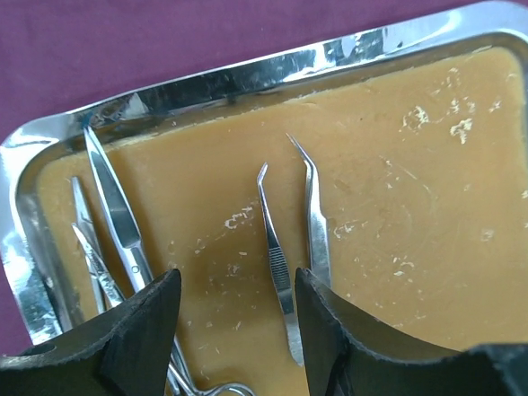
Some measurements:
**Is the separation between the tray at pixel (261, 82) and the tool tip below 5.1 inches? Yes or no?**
yes

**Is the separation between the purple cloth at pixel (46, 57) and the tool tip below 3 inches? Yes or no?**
no

